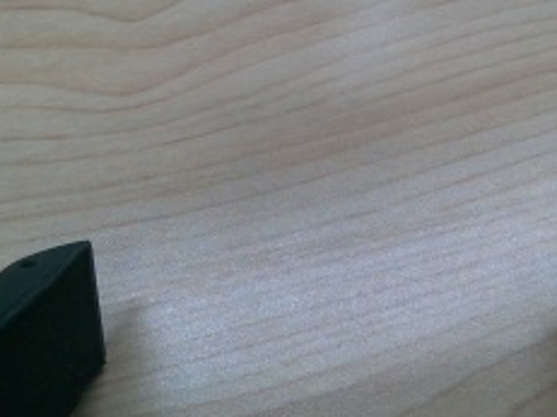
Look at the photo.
Checking: how far is point (379,198) from my camera right now? A rough figure will do. Reply in plain English.
Around 11 centimeters.
I need to know which is nearer the camera, point (555,198) or point (3,78). Reply in plain English.
That's point (555,198).
How far back from the lens is point (174,15)? A rough figure will do. Reply in plain English.
I'd estimate 14 centimeters.
Determine whether point (432,104) is positioned at a distance of less than 20 centimeters from the camera.
Yep.
Give me the direct distance from point (3,78) to point (379,198). A rough figure will do. Reply in plain English.
About 10 centimeters.
Please compute the straight-line distance between point (362,138) and point (432,104). A rough figure will do. Reply in plain English.
Roughly 2 centimeters in a straight line.
